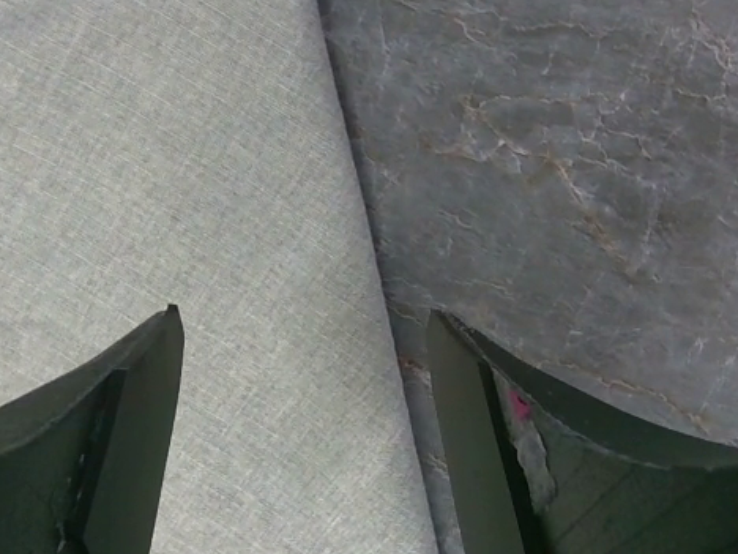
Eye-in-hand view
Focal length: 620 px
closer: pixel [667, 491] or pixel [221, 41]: pixel [667, 491]
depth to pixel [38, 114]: 214 millimetres
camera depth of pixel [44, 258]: 222 millimetres
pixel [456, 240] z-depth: 223 millimetres
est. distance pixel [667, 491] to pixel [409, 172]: 173 millimetres
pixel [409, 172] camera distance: 219 millimetres
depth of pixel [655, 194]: 221 millimetres
